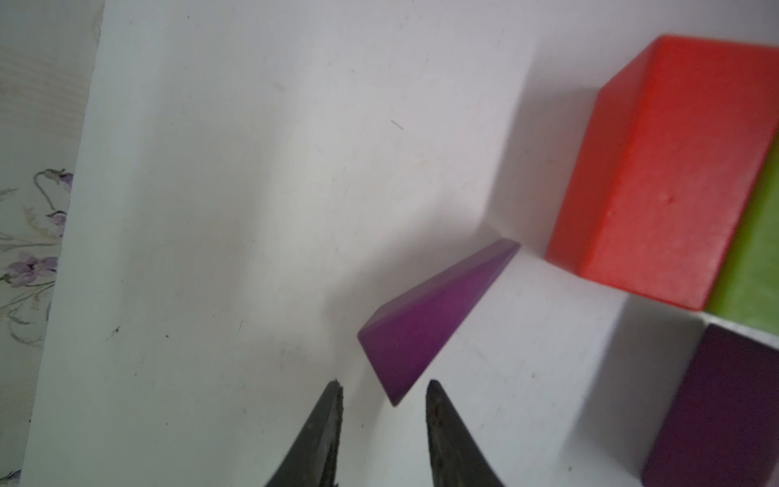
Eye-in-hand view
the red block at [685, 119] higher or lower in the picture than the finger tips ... higher
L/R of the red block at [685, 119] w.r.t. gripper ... right
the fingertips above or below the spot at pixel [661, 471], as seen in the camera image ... above
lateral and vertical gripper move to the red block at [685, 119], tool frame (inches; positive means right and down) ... [2.9, -3.3]
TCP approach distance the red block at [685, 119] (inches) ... 0.4
